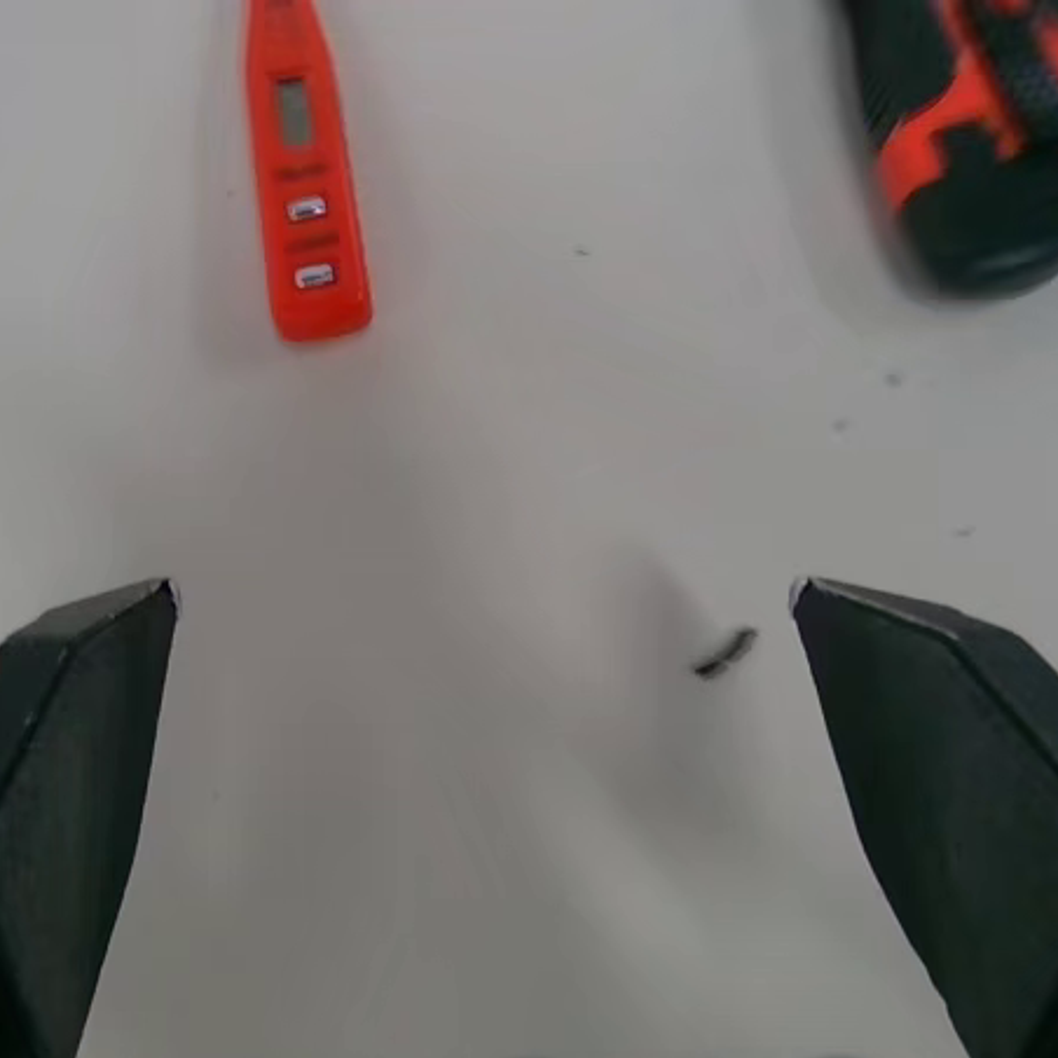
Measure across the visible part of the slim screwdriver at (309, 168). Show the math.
True span: about 1.6 cm
Opposite edges: (255, 174), (348, 164)
Span in pixels = sqrt((348 - 255)^2 + (174 - 164)^2) = 94 px
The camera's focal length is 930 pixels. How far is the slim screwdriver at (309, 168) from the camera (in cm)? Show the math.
Distance from the camera = focal length * true span / span in pixels = 930 * 1.6 / 94 = 15.8 cm
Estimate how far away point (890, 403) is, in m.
0.149
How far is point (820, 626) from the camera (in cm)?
10.0
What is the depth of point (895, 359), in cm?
15.1
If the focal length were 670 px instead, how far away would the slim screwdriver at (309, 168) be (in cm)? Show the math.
Distance from the camera = focal length * true span / span in pixels = 670 * 1.6 / 94 = 11.4 cm
